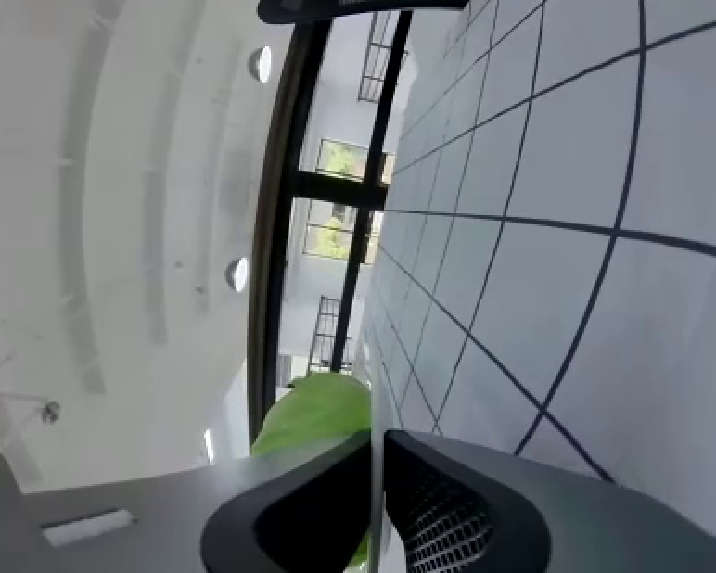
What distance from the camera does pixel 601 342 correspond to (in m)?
0.07

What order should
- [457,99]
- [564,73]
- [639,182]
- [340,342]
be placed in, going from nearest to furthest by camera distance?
1. [639,182]
2. [564,73]
3. [457,99]
4. [340,342]

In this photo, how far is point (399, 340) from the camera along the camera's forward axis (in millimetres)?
284

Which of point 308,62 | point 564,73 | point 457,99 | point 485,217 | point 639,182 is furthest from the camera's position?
point 308,62

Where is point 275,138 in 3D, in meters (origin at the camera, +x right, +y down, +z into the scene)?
(-0.180, -0.315, 0.553)

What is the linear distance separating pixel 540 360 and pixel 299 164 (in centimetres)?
60.9

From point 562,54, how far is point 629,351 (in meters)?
0.13

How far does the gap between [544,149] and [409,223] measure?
0.742 feet

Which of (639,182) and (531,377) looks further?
(531,377)

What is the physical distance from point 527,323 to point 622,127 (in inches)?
3.19

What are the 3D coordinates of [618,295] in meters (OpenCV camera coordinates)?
(0.075, 0.003, 0.061)

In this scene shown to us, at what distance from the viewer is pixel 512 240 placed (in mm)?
121

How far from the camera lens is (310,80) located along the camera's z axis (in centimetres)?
52.9

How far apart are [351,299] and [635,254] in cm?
62.8

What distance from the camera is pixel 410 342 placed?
250mm

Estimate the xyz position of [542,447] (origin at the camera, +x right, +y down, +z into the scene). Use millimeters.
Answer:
(64, 57, 78)

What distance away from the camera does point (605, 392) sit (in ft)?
0.20

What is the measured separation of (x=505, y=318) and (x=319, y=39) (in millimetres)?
688

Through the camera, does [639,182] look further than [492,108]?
No

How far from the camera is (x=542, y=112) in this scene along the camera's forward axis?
0.341 ft

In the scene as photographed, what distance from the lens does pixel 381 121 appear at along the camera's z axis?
57.4cm

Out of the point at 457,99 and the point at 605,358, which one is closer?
the point at 605,358

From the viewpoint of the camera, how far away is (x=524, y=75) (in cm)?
11.9
